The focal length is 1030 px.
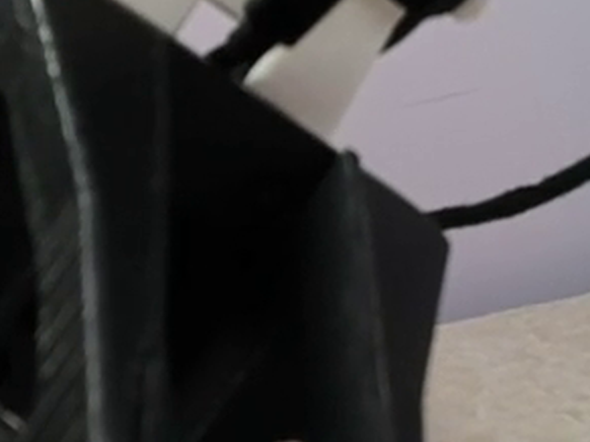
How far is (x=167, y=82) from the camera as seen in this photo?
0.429ft

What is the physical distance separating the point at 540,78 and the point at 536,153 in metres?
0.07

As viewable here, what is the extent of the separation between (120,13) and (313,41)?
39 mm

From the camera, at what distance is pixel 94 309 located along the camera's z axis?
0.303 feet

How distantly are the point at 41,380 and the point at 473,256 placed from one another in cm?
82.5

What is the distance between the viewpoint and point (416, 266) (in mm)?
145

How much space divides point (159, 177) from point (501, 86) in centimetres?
78.8

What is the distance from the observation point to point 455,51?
0.85 m

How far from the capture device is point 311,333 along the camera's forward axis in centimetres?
13.4

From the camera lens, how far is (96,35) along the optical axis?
126 mm

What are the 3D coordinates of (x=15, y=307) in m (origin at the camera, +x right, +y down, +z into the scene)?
(-0.037, 0.011, 0.133)

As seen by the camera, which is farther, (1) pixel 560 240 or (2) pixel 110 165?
(1) pixel 560 240

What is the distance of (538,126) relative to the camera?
0.89 metres

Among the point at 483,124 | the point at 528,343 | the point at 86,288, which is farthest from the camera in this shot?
the point at 483,124

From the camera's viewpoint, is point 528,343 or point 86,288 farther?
point 528,343

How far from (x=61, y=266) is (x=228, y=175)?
0.177 ft

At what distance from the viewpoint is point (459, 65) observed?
85.6 cm

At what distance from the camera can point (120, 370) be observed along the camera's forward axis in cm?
8.8

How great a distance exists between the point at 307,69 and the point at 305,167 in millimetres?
20

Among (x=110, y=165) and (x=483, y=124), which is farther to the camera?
(x=483, y=124)

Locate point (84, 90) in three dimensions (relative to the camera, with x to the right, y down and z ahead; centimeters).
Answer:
(-2.4, -1.5, 11.5)

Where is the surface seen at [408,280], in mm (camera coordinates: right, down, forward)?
(15, 8, 139)

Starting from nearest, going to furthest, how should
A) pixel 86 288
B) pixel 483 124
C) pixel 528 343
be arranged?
pixel 86 288 < pixel 528 343 < pixel 483 124
